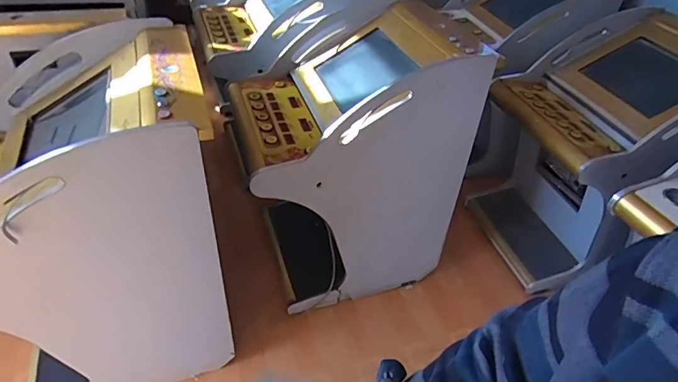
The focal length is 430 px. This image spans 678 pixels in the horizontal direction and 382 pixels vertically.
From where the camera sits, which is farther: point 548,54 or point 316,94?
point 548,54

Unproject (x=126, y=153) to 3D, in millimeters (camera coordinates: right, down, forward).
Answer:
(-450, -79, 917)

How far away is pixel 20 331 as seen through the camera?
109.6cm

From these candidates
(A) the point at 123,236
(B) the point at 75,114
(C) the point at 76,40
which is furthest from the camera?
(B) the point at 75,114

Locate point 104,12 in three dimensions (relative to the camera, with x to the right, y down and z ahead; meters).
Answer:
(-0.688, -0.523, 1.277)

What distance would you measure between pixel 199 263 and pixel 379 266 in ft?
2.736

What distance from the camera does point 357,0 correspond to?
5.427 feet

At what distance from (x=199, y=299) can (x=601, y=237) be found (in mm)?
1701

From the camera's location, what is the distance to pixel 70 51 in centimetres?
125.6

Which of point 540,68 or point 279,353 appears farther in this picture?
point 540,68

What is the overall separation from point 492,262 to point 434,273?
28.6 cm

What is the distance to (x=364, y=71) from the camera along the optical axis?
1.485 metres

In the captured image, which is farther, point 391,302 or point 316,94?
point 391,302

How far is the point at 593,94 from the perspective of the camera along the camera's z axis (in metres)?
1.624

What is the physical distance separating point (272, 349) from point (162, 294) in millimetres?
555

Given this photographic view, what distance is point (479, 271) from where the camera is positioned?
6.336ft

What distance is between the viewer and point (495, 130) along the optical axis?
214.2cm

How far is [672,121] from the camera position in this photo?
1.473 metres

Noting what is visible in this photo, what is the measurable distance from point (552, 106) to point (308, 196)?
1086 millimetres

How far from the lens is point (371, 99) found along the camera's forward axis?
1.182m

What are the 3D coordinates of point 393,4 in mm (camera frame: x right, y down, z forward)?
(195, -662, 1529)

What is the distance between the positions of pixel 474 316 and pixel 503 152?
36.09 inches

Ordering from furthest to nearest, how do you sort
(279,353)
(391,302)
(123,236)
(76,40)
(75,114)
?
(391,302) → (279,353) → (75,114) → (76,40) → (123,236)
